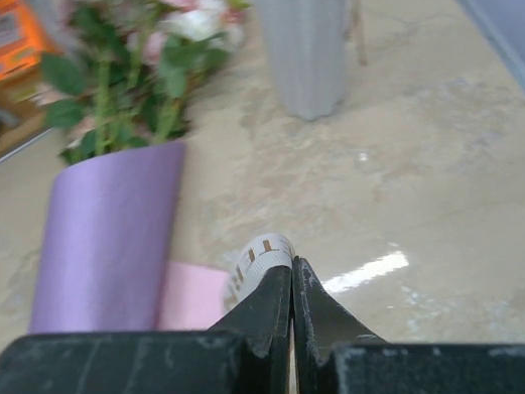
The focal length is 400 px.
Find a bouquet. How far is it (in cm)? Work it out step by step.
Pixel: (152, 41)
Edge pixels: (41, 68), (219, 68)
Apparent size = 219 - 41 = 178 px
Physical size ≈ 19.2 cm
Distance from the camera = focal length · physical size / apparent size = 400 · 19.2 / 178 = 43.1 cm
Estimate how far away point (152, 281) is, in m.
0.371
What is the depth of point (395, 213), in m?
0.409
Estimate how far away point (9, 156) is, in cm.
47.7
